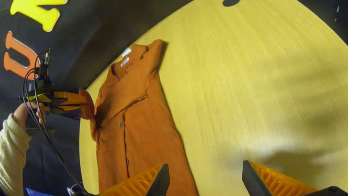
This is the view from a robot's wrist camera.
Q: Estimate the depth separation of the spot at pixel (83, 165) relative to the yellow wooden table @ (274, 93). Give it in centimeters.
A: 49.0
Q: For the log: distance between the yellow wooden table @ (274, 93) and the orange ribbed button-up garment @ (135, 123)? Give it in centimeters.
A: 35.7
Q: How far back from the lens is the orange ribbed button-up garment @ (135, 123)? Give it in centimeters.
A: 44.0
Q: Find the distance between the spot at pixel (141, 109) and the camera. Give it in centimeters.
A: 43.9
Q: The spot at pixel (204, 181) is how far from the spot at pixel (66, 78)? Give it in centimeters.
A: 84.5
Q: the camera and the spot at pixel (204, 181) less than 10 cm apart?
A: Nope
